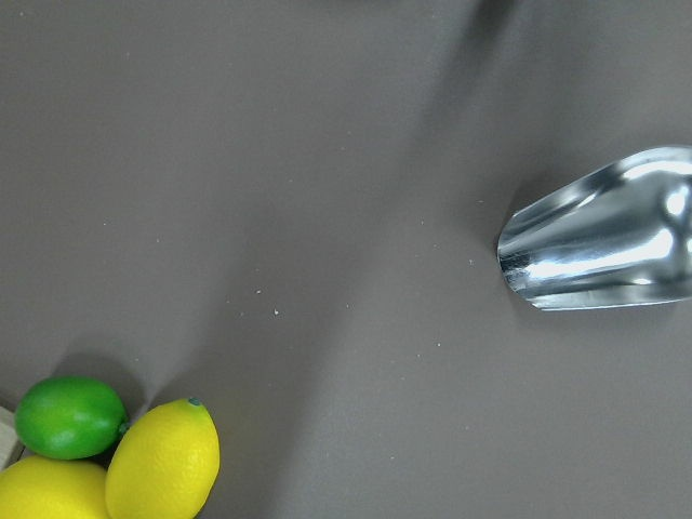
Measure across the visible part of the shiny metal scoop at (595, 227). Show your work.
True size ≈ 9.0 cm
Opposite edges: (593, 173), (600, 307)
Size in the image = √((600 - 593)² + (307 - 173)²) = 134 px
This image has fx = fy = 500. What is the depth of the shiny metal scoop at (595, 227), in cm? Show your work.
Depth = focal length × true size / size in the image = 500 × 9.0 / 134 = 33.6 cm
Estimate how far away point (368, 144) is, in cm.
35.7
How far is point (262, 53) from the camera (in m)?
0.361
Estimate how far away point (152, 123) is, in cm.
36.4
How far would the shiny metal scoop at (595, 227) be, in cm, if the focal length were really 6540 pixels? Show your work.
Depth = focal length × true size / size in the image = 6540 × 9.0 / 134 = 439.3 cm
